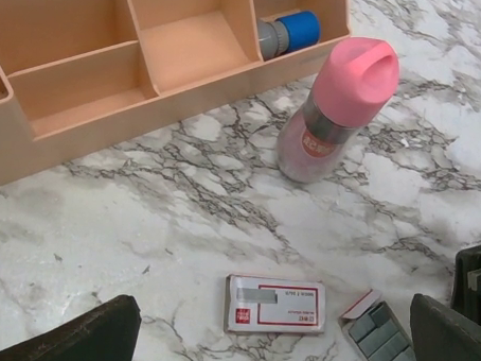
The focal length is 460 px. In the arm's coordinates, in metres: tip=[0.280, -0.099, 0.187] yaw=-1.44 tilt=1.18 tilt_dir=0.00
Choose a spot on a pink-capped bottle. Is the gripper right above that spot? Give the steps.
Pink-capped bottle: pixel (355, 84)
Going straight down, the gripper lands at: (203, 348)
Error right in the picture ≈ 0.056 m
Error up in the picture ≈ 0.127 m
Picture right, in the arm's axes = (cos(yaw), sin(yaw)) = (cos(-1.44), sin(-1.44)) = (0.130, -0.991)
Picture up, in the arm's axes = (-sin(yaw), cos(yaw)) = (0.991, 0.130)
Move = error right × picture right + error up × picture up = 0.056 × (0.130, -0.991) + 0.127 × (0.991, 0.130) = (0.133, -0.039) m
Target = tip + move = (0.280, -0.099) + (0.133, -0.039) = (0.413, -0.138) m
Distance to move = √(0.133² + (-0.039)²) = 0.139 m
Lined up (within 0.02 m)? 0.139 ≥ 0.02, so no
